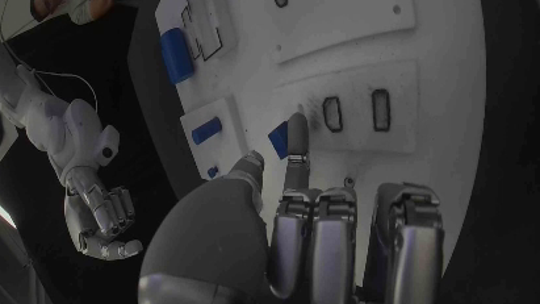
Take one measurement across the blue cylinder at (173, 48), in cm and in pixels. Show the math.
True size ≈ 6.0 cm
Opposite edges: (168, 30), (183, 79)
Size in pixels = sqrt((183 - 168)^2 + (79 - 30)^2) = 51 px
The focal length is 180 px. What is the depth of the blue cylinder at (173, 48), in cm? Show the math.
Depth = focal length * true size / size in pixels = 180 * 6.0 / 51 = 21.2 cm
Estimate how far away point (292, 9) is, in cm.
11.0
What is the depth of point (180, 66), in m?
0.21
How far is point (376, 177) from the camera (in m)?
0.13
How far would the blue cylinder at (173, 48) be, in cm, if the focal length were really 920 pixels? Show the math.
Depth = focal length * true size / size in pixels = 920 * 6.0 / 51 = 108.2 cm
